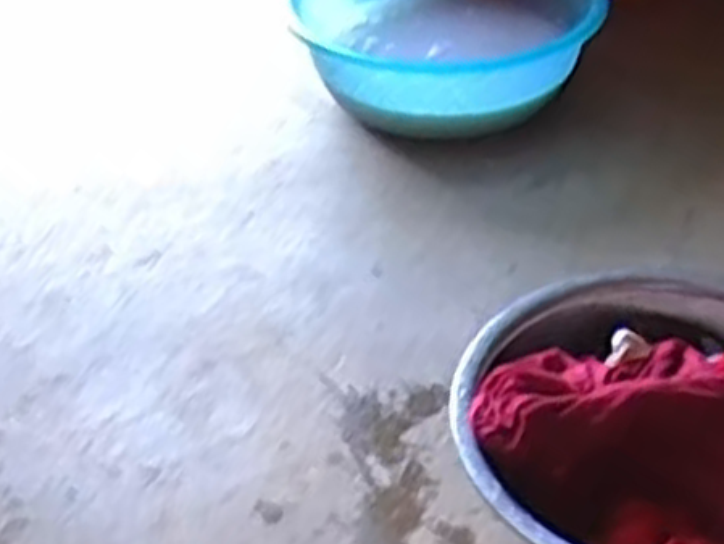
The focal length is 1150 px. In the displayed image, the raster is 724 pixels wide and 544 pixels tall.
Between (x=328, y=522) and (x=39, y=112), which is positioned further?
(x=39, y=112)

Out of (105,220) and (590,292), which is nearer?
(590,292)

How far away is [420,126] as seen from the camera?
138.6cm

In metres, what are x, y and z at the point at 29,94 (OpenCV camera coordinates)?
(-0.500, -0.267, 1.791)

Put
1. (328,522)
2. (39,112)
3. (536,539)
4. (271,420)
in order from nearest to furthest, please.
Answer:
(536,539) < (328,522) < (271,420) < (39,112)

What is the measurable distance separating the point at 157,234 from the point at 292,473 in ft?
1.31

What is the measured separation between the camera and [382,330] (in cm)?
112.9

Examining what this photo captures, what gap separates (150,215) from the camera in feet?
4.27

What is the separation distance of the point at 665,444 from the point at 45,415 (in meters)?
0.56

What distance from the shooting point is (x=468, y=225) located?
4.150ft

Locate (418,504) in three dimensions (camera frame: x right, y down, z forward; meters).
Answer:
(0.047, 0.192, 0.943)

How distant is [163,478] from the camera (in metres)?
0.98

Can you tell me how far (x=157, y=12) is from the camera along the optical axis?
6.609 feet

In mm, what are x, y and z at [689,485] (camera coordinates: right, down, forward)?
(234, 152, 803)

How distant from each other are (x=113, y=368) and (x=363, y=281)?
0.27 meters

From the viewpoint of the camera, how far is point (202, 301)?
1.18 m

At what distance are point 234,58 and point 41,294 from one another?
0.64 meters

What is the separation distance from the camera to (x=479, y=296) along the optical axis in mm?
1136

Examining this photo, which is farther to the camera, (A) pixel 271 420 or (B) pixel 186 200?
(B) pixel 186 200

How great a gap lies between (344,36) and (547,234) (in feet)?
1.67

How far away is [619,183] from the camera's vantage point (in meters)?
1.24

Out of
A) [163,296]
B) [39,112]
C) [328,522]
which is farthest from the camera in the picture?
[39,112]

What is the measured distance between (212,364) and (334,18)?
66.7cm
